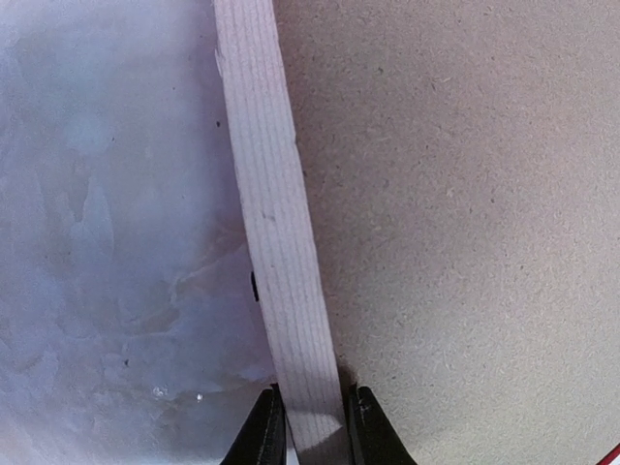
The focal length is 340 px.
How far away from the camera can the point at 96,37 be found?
86 millimetres

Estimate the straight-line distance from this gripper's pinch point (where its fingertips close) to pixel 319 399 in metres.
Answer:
0.014

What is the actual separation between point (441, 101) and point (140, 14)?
4.17 inches

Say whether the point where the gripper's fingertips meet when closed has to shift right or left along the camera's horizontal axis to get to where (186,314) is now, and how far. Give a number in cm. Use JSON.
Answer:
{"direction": "left", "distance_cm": 3.8}

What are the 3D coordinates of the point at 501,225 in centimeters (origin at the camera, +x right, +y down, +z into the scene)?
(6.8, -0.3, 10.9)

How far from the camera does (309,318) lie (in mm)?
81

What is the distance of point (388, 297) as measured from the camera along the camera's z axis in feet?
0.339

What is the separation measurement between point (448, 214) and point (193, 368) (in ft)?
0.312

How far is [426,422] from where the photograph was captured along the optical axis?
0.352ft

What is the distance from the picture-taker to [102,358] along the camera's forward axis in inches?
3.61

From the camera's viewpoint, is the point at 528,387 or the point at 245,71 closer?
the point at 245,71

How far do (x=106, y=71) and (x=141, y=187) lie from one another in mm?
42

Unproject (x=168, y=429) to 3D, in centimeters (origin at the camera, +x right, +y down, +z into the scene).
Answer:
(-4.9, 6.7, 9.7)

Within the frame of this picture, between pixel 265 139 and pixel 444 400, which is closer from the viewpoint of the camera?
pixel 265 139

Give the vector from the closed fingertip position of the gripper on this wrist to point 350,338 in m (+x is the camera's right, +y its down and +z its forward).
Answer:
(0.011, -0.018, 0.007)

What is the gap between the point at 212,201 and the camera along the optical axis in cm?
9.6

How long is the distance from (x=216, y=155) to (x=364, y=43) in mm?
59

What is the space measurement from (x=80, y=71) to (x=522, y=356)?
192mm

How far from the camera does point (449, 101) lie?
10.5cm

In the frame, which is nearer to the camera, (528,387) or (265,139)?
(265,139)

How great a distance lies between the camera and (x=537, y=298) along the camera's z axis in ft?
0.371

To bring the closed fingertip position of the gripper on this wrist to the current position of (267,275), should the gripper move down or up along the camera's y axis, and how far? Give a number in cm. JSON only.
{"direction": "up", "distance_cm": 4.1}

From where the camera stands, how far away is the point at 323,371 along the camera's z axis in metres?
0.082

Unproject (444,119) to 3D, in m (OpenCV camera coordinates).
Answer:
(0.045, -0.038, 0.105)

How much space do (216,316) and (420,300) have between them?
0.211 feet
